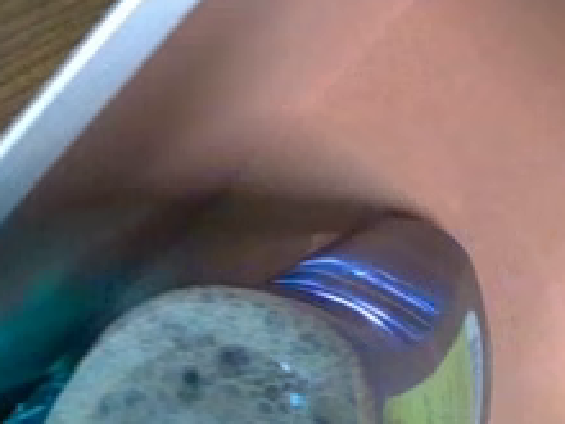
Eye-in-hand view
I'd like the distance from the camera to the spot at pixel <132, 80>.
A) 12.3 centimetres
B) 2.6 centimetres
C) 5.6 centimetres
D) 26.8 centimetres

A

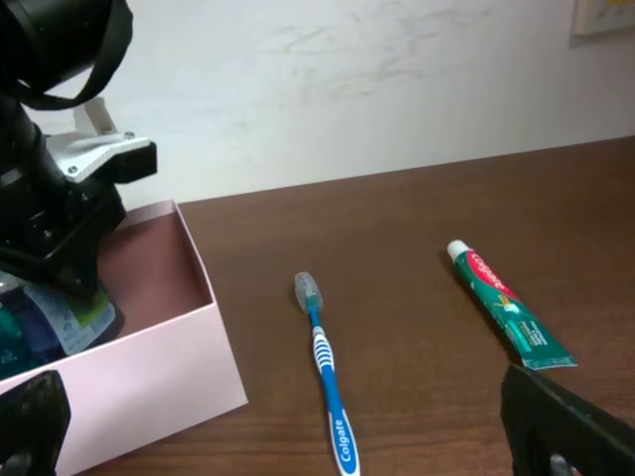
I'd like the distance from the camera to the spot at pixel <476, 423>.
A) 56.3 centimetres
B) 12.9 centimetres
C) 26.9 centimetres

C

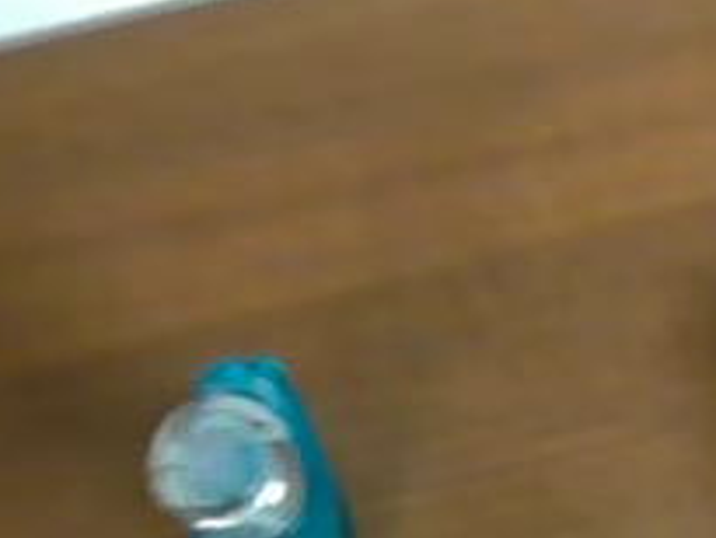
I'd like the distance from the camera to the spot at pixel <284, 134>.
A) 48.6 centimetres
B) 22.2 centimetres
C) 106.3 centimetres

A

